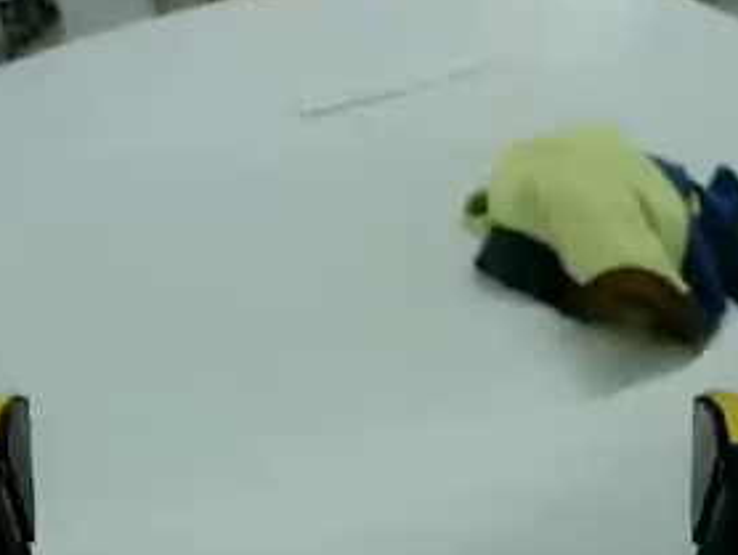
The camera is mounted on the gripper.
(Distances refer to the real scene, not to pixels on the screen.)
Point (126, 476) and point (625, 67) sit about 70.1 cm from each other.
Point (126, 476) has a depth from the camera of 31.9 cm.
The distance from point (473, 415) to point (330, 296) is 14.5 cm.
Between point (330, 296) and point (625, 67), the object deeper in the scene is point (625, 67).
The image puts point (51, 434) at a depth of 34.2 cm.
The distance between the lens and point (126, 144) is 62.6 cm.
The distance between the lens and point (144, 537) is 28.9 cm.
